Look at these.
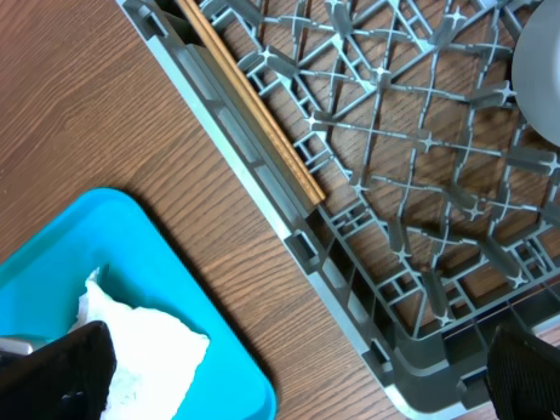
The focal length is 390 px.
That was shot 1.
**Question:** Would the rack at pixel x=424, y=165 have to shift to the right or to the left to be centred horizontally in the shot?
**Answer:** Left

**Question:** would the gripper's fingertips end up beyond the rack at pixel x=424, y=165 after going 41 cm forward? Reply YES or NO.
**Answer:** YES

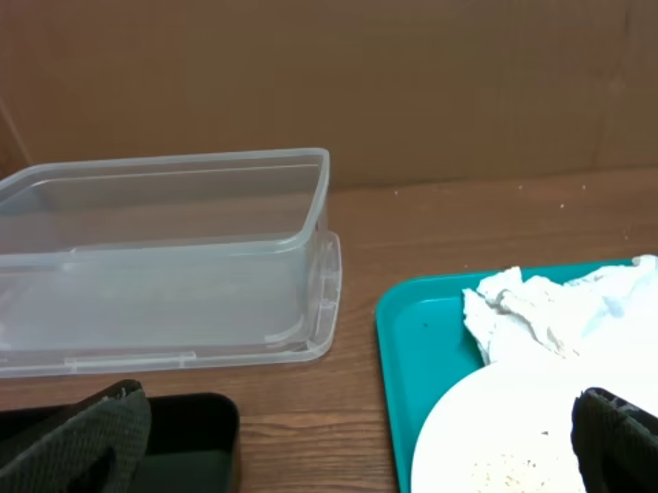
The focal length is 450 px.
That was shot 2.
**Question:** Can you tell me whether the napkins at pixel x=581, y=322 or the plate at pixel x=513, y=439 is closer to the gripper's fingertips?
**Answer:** The plate

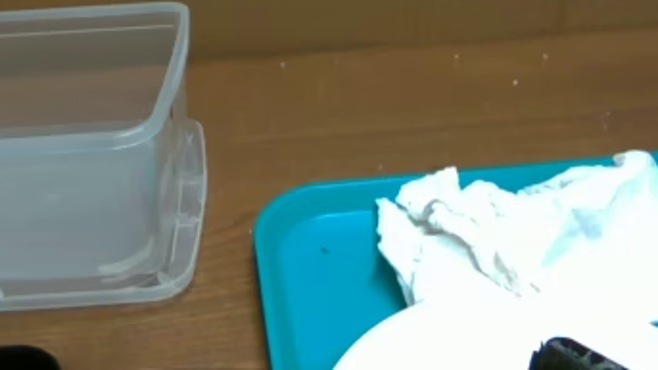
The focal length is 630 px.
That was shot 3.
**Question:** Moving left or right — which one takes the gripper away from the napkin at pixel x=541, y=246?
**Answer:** Left

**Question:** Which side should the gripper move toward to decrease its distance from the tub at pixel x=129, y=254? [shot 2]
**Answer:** Left

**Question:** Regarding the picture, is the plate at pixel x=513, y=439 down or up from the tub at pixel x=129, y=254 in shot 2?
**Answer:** Down

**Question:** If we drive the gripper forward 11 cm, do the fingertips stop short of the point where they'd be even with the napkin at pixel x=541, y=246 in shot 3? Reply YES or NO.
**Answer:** YES

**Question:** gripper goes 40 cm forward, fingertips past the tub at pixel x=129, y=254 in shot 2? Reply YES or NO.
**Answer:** YES

